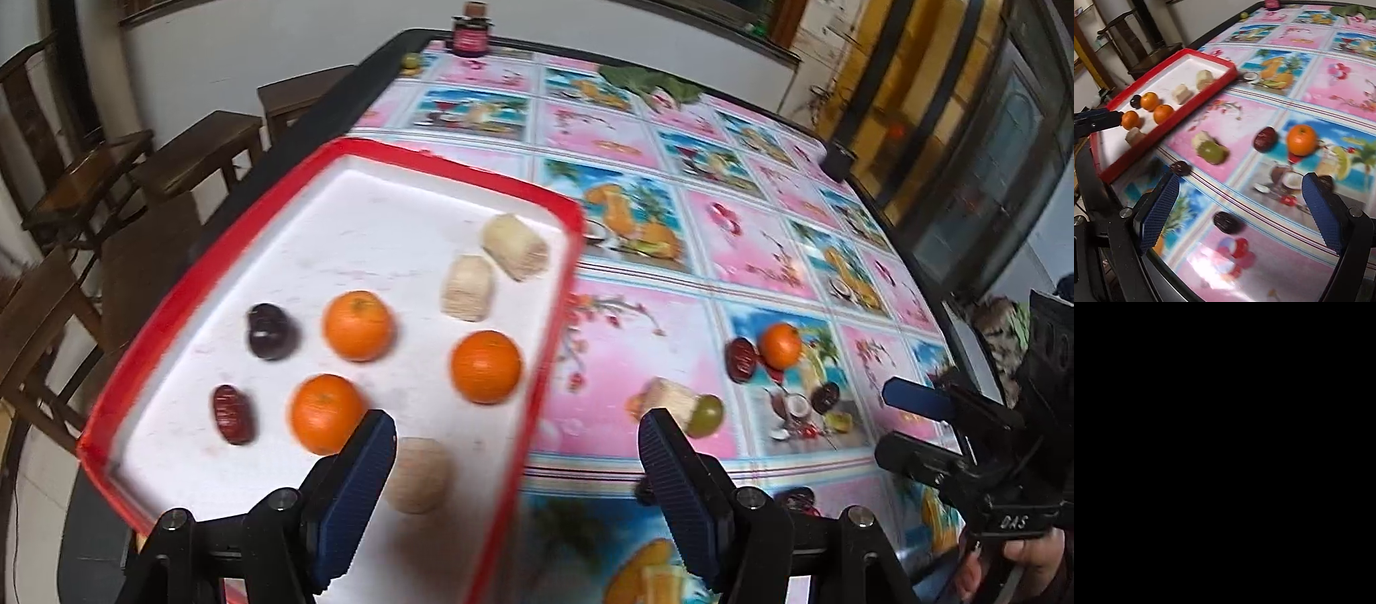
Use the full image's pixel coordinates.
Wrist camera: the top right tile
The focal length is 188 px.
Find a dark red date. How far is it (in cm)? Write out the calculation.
Pixel: (1264, 139)
Opposite edges: (1256, 149), (1275, 130)
Apparent size = √((1275 − 1256)² + (149 − 130)²) = 27 px
True size ≈ 3.1 cm
Depth = focal length × true size ÷ apparent size = 188 × 3.1 ÷ 27 = 21.6 cm
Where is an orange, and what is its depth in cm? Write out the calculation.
Pixel: (1301, 140)
Opposite edges: (1302, 124), (1302, 157)
Apparent size = 157 − 124 = 33 px
True size ≈ 3.5 cm
Depth = focal length × true size ÷ apparent size = 188 × 3.5 ÷ 33 = 19.9 cm
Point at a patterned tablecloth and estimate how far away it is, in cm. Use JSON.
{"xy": [1350, 85], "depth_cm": 24.5}
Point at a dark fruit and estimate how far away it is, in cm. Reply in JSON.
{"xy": [1227, 222], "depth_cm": 15.6}
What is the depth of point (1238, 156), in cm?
22.2
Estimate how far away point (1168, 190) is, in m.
0.093
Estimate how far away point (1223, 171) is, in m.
0.213
